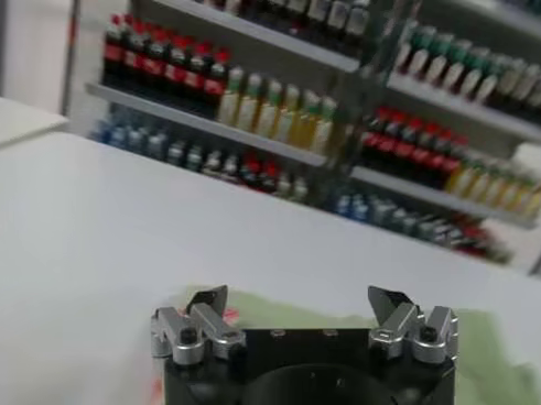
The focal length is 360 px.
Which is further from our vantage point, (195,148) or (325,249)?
(195,148)

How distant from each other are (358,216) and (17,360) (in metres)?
1.381

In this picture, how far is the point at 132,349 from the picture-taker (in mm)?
237

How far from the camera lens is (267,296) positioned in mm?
338

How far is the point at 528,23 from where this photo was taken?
130.2cm

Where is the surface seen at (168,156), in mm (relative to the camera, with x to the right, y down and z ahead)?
(-395, -175, 1408)

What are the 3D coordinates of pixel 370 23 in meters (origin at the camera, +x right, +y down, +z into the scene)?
(0.359, -0.640, 1.301)

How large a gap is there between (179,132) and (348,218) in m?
0.809

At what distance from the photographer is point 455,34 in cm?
160.5

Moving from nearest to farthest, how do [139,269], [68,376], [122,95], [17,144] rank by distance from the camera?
[68,376], [139,269], [17,144], [122,95]

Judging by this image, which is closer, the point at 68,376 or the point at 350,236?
the point at 68,376

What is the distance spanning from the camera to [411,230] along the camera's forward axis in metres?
1.544

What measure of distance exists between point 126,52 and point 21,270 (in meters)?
1.193

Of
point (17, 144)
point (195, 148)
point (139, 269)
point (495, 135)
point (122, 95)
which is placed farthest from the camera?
point (495, 135)

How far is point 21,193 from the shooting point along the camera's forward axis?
14.27 inches

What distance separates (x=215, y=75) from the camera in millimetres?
1310

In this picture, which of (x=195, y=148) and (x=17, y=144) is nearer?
(x=17, y=144)

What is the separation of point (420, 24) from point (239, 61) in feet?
2.404

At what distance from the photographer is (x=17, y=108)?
574 millimetres

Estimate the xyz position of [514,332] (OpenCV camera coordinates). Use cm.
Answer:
(29.3, 15.7, 42.8)

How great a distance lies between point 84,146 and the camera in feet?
1.699

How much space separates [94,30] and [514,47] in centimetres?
168.5

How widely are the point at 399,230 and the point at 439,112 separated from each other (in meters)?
0.603
